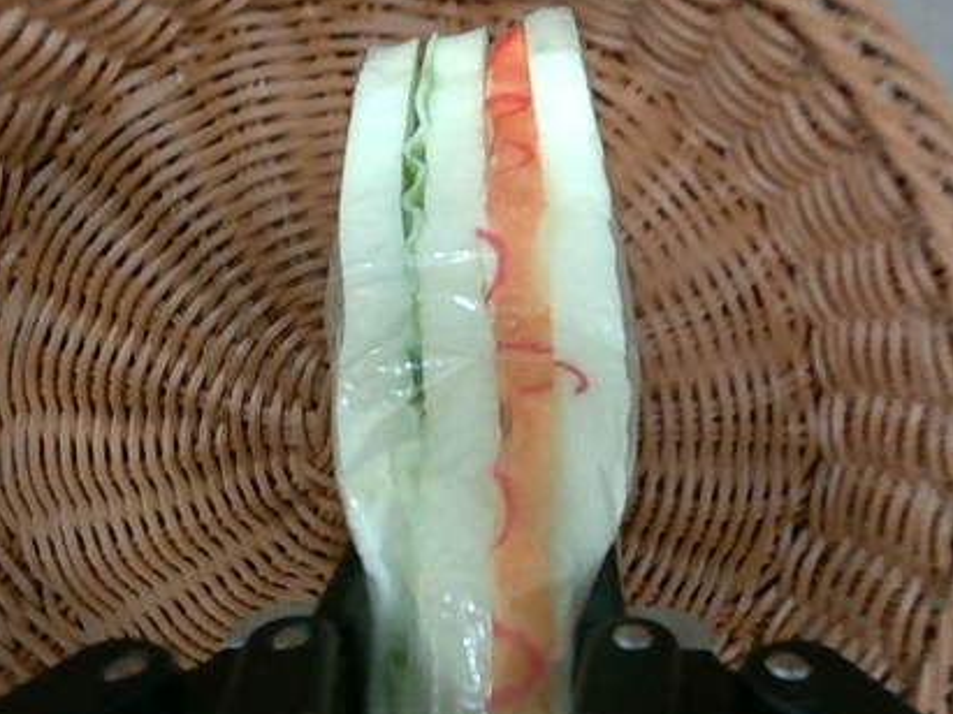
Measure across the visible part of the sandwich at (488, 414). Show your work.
Physical size: about 4.8 cm
Edges: (335, 414), (636, 414)
Size in pixels = 636 - 335 = 301 px
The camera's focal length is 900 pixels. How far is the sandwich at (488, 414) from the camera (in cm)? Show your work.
Distance from the camera = focal length * physical size / size in pixels = 900 * 4.8 / 301 = 14.4 cm
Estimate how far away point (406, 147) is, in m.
0.154
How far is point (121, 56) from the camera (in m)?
0.215
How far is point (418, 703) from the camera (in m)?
0.131
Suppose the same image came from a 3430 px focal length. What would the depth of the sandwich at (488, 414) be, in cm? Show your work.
Distance from the camera = focal length * physical size / size in pixels = 3430 * 4.8 / 301 = 54.7 cm
